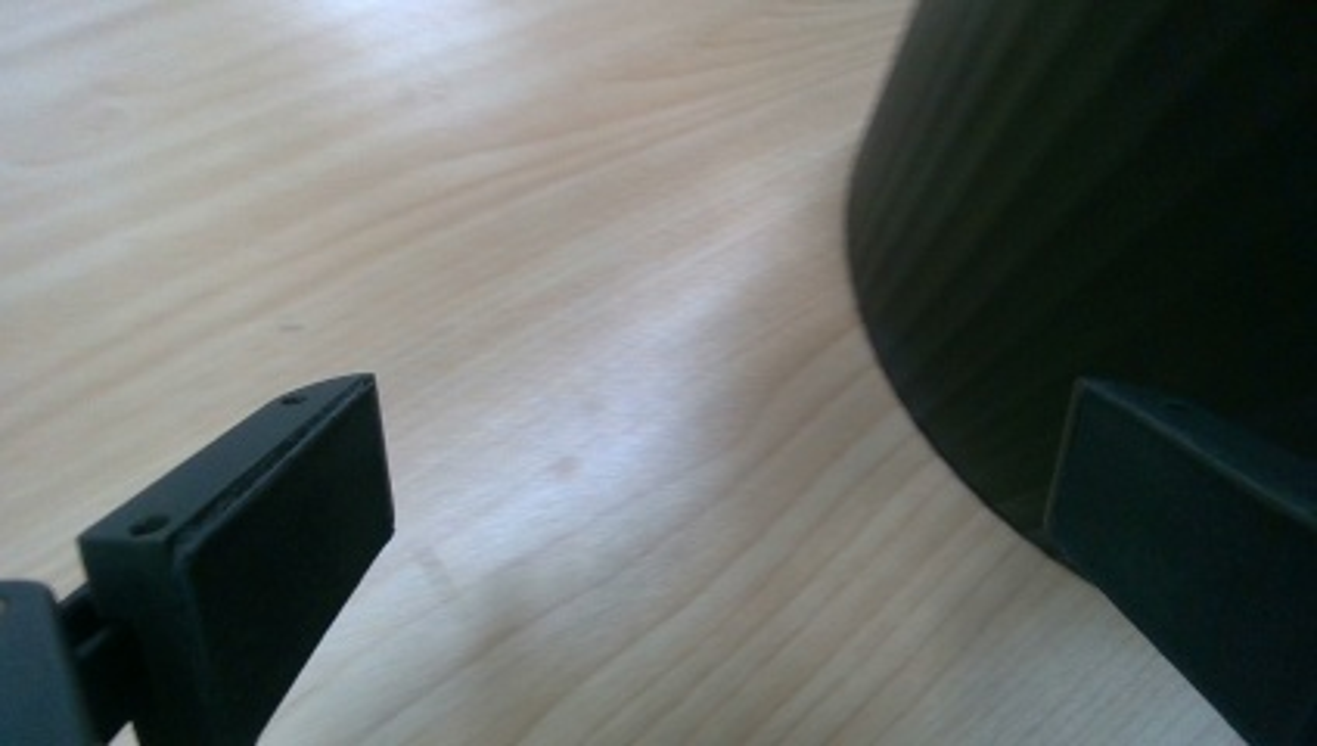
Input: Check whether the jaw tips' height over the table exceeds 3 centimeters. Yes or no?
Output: Yes.
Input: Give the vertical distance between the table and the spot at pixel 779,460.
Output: 0.0 centimeters.
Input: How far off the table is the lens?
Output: 15.4 centimeters.
